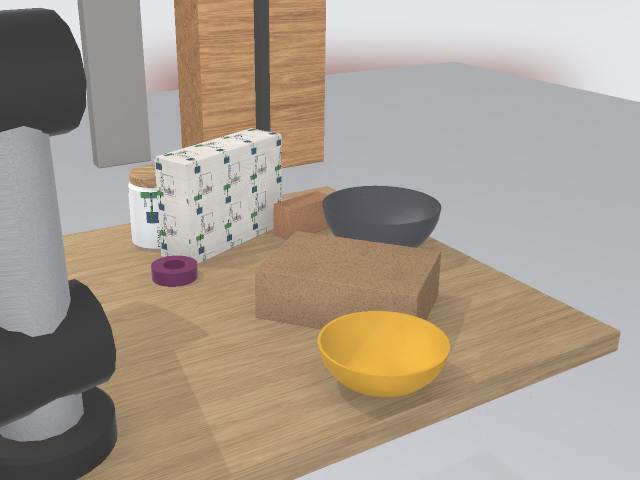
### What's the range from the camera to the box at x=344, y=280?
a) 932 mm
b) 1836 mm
a

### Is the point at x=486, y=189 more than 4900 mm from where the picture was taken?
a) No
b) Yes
a

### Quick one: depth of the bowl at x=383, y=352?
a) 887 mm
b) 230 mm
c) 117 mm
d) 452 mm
a

